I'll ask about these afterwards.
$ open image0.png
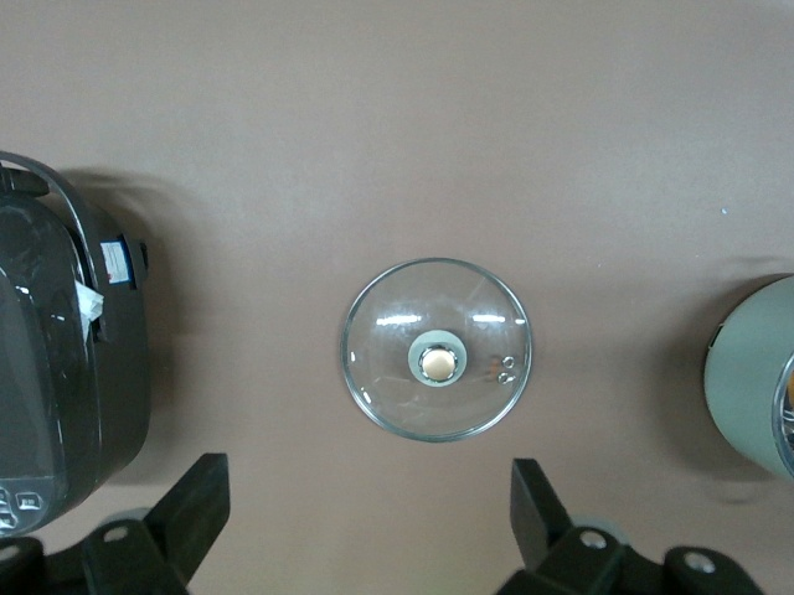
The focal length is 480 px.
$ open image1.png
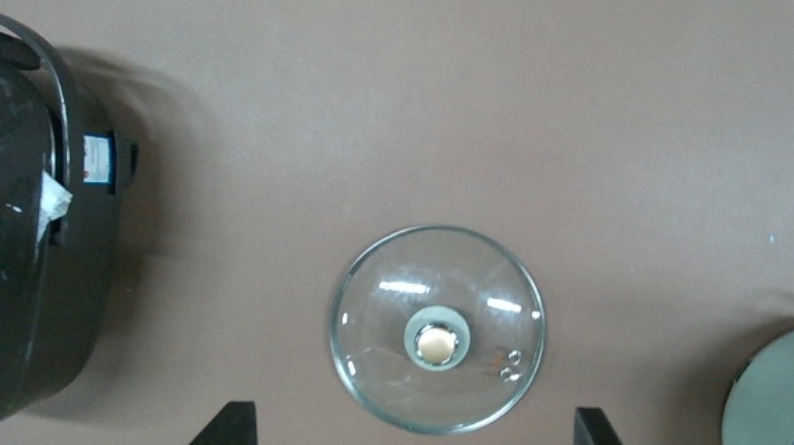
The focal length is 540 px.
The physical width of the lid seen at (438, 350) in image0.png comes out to 0.241 m.
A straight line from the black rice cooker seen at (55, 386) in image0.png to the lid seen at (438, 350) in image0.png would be 0.388 m long.
